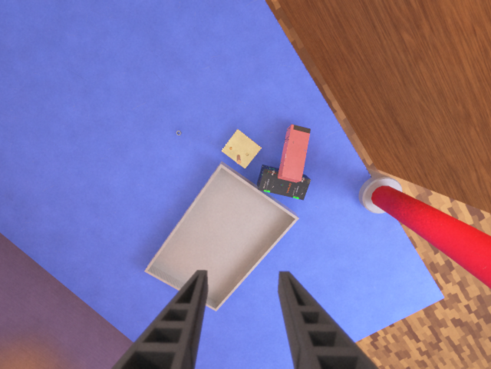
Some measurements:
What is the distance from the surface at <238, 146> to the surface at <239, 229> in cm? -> ~21 centimetres.
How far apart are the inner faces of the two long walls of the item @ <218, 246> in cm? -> ~21 centimetres.
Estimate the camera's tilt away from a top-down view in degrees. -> ~18°.
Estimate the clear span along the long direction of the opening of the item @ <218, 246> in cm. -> ~33 centimetres.
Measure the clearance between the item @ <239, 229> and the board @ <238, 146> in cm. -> ~2 centimetres.
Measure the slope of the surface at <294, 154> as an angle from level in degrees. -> ~24°.
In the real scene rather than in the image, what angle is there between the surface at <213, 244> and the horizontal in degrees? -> ~0°.
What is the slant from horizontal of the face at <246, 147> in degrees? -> ~1°.
